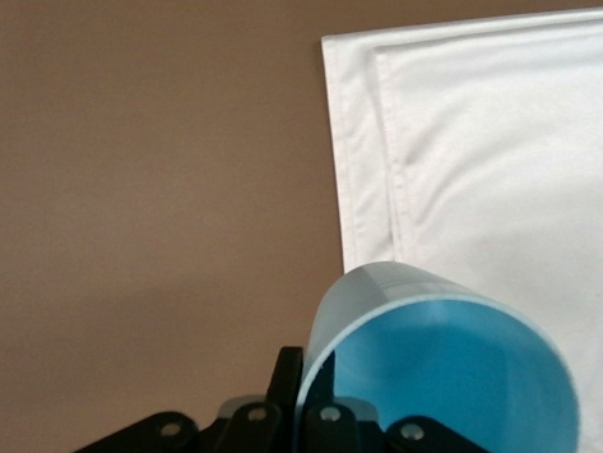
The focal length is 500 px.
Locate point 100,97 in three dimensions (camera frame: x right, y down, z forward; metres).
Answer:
(-0.170, -0.110, 0.426)

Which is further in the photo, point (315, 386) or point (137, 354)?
point (137, 354)

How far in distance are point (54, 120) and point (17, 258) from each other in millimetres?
120

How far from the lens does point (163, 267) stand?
0.43 m

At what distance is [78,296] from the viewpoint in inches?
17.00

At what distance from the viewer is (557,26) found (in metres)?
0.40

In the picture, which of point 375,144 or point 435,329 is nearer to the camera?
point 435,329

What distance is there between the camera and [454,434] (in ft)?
0.36

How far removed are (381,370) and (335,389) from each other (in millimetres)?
22

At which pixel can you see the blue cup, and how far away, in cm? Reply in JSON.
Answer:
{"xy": [434, 389], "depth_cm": 20.2}

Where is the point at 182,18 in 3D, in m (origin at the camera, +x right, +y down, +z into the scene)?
(-0.101, -0.177, 0.420)

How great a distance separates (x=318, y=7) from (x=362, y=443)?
0.38 meters

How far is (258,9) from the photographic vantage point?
41.6cm

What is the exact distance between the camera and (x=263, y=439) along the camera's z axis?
11.0cm

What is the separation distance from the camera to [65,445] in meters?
0.44

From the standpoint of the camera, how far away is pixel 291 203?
1.378 feet

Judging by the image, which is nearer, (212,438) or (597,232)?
(212,438)
